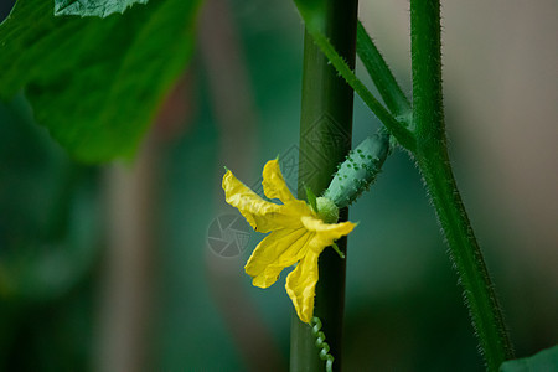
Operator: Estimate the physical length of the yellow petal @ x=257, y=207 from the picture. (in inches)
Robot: 0.9
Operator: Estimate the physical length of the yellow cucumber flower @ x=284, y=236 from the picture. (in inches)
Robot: 1.8
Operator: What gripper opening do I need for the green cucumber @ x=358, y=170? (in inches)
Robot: 0.4
